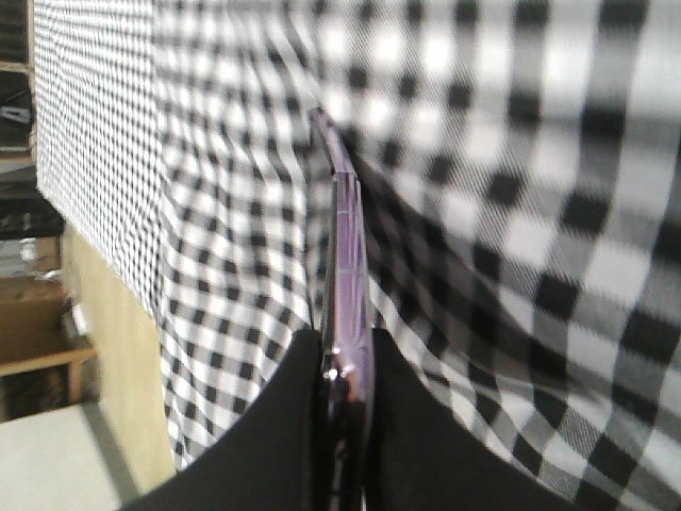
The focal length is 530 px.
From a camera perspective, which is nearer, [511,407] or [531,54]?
[531,54]

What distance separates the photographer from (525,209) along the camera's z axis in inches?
5.27

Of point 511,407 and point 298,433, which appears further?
point 511,407

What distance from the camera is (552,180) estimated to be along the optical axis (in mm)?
126

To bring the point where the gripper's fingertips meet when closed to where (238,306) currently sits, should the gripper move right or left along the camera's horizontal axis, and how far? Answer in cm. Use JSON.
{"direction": "left", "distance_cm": 6.1}

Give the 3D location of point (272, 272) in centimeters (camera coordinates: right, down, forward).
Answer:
(-3.8, 2.0, 29.7)

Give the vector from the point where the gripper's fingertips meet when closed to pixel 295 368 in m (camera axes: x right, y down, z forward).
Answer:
(-0.008, -0.006, -0.025)

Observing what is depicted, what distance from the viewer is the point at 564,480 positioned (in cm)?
14.7

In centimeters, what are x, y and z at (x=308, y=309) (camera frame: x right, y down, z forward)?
(-1.7, 3.8, 27.6)

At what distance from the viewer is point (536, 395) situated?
0.152 meters

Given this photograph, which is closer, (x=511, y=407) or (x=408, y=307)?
(x=511, y=407)

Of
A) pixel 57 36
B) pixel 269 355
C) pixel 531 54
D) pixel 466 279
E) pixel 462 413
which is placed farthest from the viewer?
pixel 57 36

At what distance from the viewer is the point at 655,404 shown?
0.118m

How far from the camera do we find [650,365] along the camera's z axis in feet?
0.381

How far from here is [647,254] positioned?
11.2 cm

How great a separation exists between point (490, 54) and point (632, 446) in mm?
101

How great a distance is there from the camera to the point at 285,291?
293 mm

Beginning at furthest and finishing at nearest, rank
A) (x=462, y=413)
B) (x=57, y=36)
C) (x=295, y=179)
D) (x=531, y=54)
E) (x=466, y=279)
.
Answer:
(x=57, y=36) > (x=295, y=179) > (x=462, y=413) > (x=466, y=279) > (x=531, y=54)

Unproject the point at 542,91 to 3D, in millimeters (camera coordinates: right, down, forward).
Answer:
(47, -34, 123)

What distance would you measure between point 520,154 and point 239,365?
227 mm

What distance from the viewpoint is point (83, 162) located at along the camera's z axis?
2.663 ft

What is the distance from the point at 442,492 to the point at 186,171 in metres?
0.293

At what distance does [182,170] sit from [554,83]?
0.830 feet

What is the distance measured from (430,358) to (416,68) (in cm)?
10.1

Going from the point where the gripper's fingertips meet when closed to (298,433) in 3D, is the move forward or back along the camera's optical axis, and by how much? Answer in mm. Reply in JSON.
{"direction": "back", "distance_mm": 45}

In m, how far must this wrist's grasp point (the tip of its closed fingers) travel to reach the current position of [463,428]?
0.045
